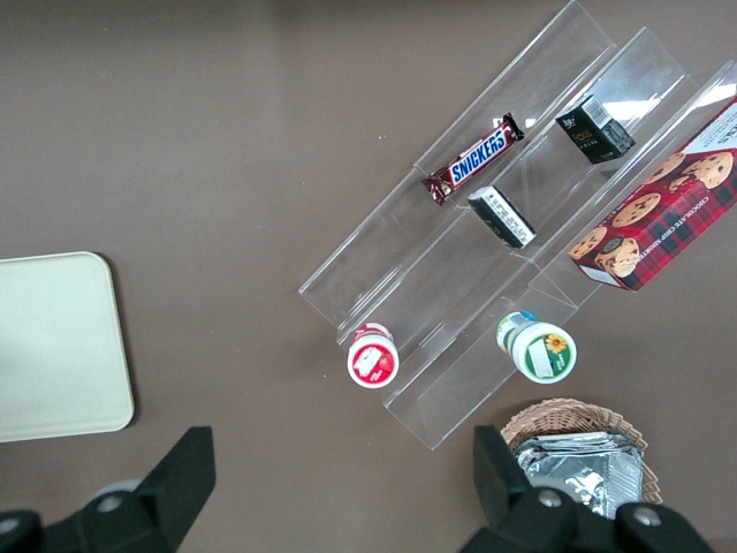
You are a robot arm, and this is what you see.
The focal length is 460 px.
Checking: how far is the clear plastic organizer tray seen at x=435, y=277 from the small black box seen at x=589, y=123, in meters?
0.260
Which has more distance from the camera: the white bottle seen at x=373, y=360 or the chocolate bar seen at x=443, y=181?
chocolate bar
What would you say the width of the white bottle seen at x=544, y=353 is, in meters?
0.046
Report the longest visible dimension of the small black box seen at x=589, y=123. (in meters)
0.069
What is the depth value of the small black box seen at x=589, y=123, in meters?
0.448
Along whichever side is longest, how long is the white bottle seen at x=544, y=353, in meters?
0.079
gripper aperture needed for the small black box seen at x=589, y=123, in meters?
0.043
